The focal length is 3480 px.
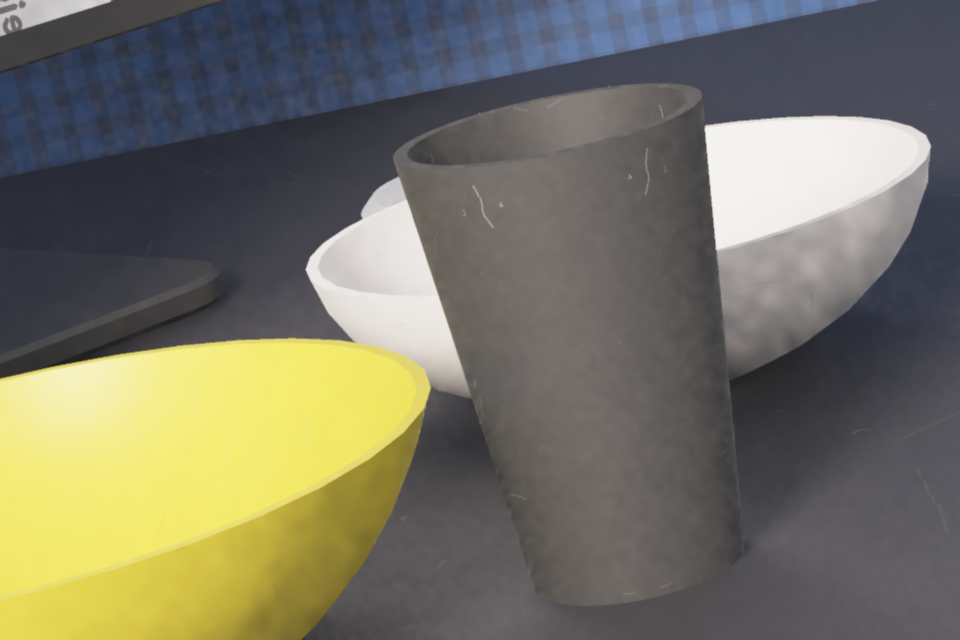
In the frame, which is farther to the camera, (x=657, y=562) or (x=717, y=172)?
(x=717, y=172)

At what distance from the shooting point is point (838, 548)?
2.424 ft

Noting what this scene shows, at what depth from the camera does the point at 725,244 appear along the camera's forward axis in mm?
964

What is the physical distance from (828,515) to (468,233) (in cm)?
11.1

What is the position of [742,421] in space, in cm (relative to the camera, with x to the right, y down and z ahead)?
(6.4, 2.5, 84.7)

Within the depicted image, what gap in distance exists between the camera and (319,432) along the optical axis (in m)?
0.785

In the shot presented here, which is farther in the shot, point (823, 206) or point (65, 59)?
point (65, 59)

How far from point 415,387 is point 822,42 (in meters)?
0.613

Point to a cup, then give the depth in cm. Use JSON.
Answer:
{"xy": [590, 331], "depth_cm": 71.3}

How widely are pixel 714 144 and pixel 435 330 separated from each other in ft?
0.513

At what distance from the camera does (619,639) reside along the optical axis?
28.03 inches

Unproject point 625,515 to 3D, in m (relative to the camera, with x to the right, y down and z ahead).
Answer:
(0.030, 0.041, 0.726)

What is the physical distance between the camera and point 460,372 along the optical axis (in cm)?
85.9

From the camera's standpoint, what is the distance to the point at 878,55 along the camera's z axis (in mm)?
1270

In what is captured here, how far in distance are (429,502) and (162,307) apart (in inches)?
10.24

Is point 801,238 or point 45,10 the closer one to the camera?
point 801,238

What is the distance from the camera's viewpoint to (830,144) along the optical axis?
0.950 m

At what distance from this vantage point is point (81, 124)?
55.33 inches
